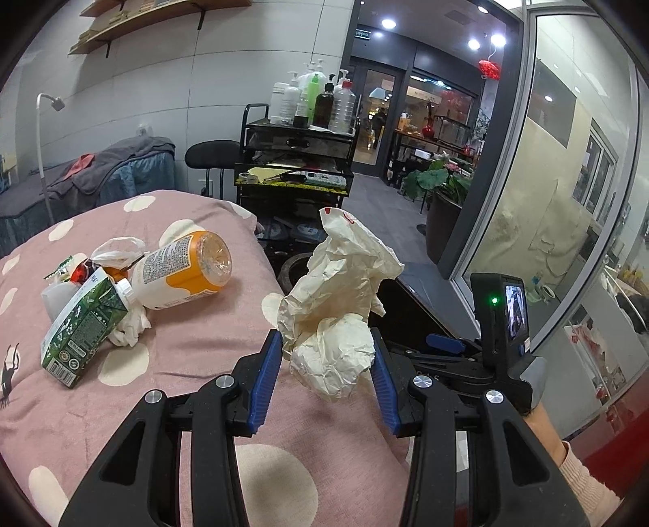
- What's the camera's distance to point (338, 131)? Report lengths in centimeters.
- 68.7 cm
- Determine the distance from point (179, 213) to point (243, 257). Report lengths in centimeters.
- 15.4 cm
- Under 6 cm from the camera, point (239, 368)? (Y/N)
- N
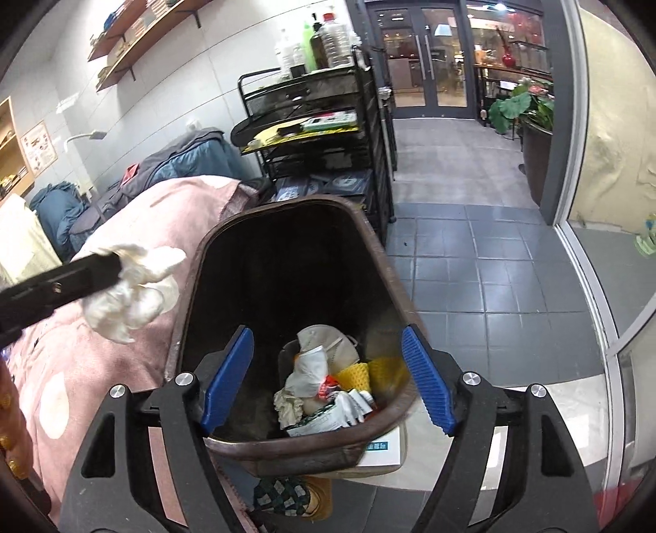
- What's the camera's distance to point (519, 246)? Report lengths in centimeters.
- 100.1 cm
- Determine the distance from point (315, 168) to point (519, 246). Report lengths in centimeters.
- 104.9 cm
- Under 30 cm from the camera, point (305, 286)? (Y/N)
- N
